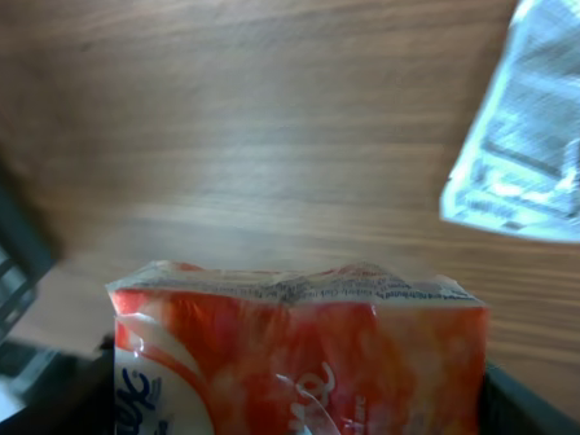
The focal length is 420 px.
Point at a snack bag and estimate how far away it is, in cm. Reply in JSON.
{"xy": [334, 351], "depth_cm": 7.2}
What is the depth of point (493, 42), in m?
0.197
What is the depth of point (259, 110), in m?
0.260
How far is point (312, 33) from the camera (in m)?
0.222
